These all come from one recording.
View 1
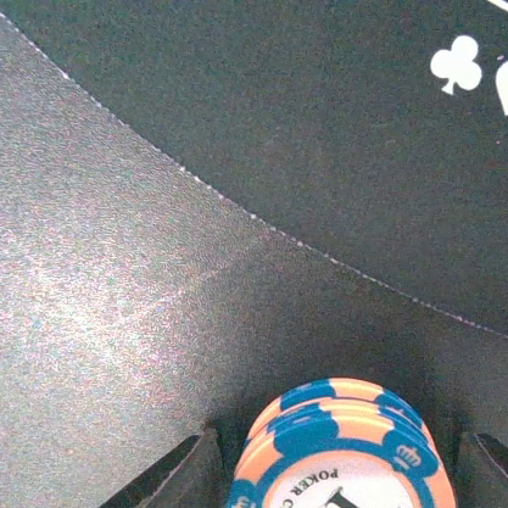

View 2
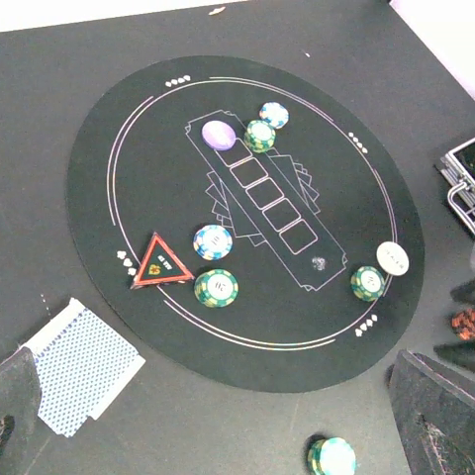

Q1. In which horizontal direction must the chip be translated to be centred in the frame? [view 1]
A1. left

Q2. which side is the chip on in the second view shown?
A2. right

